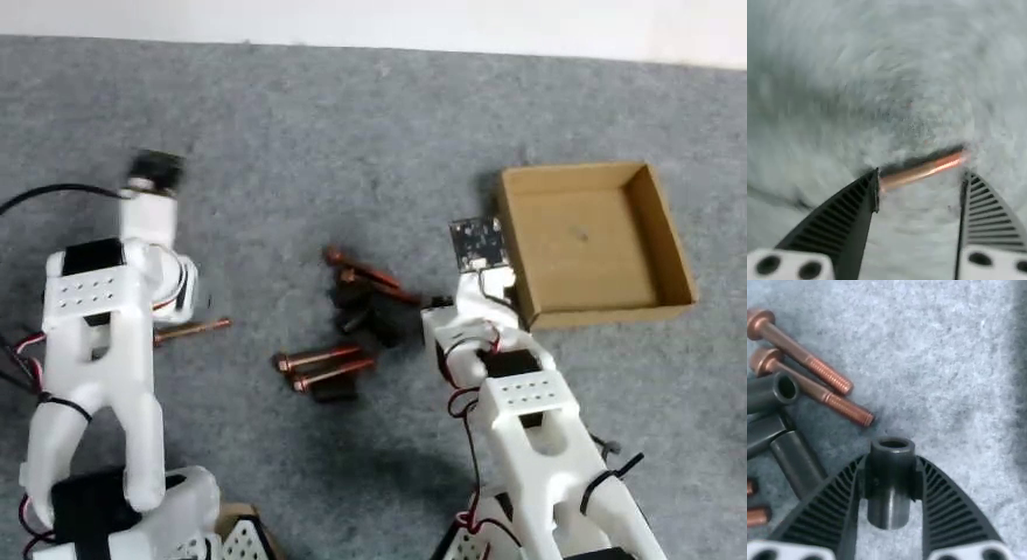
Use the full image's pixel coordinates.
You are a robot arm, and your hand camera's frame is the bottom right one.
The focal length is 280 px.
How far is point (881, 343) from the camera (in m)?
0.166
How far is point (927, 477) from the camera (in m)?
0.111
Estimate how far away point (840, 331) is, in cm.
16.8
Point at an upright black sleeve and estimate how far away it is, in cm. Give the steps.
Pixel: (891, 479)
Edges: (882, 528), (893, 437)
Apparent size = √((893 − 882)² + (528 − 437)²) = 92 px
Actual size ≈ 3.9 cm
Depth = focal length × actual size / apparent size = 280 × 3.9 / 92 = 11.9 cm
